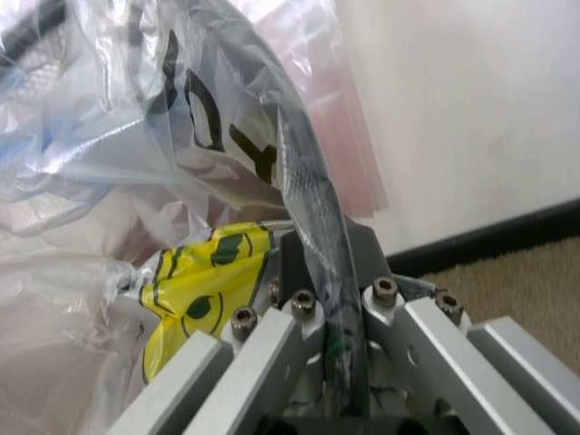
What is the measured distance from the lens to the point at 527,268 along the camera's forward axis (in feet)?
1.339

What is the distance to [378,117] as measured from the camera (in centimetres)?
35.3

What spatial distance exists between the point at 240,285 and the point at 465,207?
397 millimetres

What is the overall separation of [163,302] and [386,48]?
29.8 cm

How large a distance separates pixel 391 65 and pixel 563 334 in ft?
1.048

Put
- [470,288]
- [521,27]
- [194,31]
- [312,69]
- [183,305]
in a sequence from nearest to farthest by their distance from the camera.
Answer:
[194,31]
[183,305]
[312,69]
[521,27]
[470,288]

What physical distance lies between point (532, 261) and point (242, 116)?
0.484 m

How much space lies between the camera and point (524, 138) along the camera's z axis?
1.176ft

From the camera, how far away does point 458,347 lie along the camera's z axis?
0.066m

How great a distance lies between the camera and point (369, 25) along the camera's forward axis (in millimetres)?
306

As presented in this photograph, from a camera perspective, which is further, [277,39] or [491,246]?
[491,246]

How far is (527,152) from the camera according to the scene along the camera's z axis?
1.208 ft

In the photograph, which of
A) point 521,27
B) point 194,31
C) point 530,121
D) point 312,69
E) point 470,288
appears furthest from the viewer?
point 470,288

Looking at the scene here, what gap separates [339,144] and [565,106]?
0.292 metres

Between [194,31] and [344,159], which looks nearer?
[194,31]

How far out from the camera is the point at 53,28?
0.113 meters

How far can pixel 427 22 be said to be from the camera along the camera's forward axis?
0.993ft

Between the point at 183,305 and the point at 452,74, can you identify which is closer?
the point at 183,305

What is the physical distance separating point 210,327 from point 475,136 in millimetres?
370

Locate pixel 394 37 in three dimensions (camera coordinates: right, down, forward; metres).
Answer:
(0.114, -0.145, 0.311)

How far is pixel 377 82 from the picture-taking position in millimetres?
334

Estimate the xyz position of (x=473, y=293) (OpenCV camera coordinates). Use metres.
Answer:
(0.267, 0.080, 0.420)

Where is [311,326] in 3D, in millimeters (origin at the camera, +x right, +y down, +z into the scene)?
(7, 23, 83)
